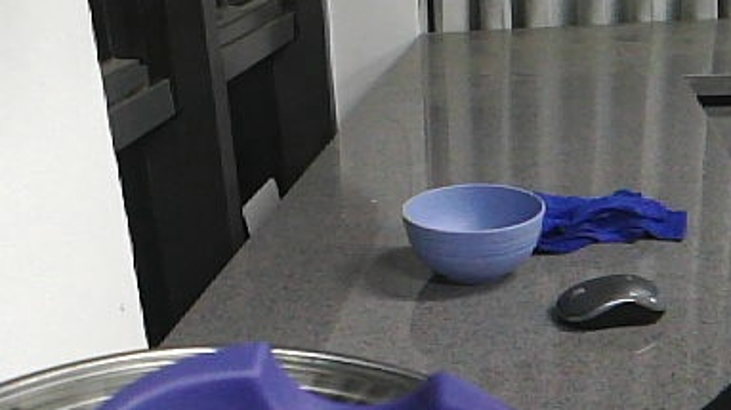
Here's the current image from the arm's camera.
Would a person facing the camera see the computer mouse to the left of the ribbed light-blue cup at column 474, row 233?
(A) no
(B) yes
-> B
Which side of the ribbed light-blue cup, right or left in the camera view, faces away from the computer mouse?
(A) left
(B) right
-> A
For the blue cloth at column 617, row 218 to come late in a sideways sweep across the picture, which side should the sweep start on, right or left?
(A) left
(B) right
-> A
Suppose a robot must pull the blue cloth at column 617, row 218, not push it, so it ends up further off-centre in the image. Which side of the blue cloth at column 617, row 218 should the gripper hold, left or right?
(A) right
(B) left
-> A
